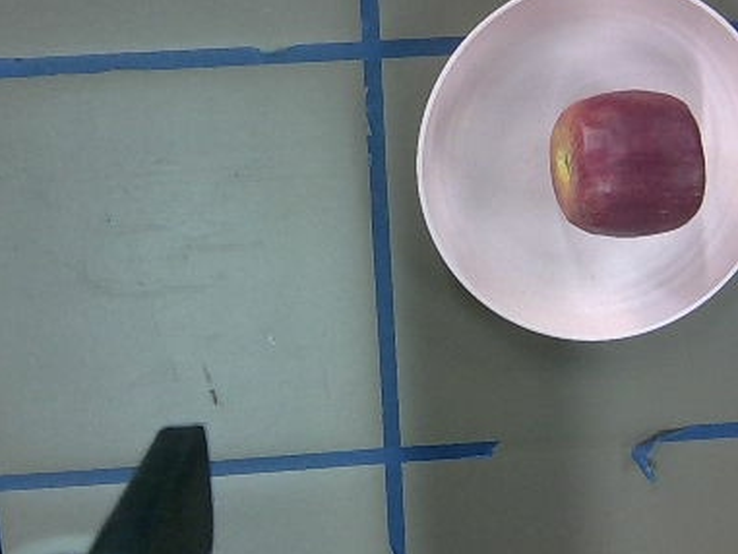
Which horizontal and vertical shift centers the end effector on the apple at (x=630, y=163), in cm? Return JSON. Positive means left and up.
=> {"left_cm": -8.4, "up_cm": 1.1}
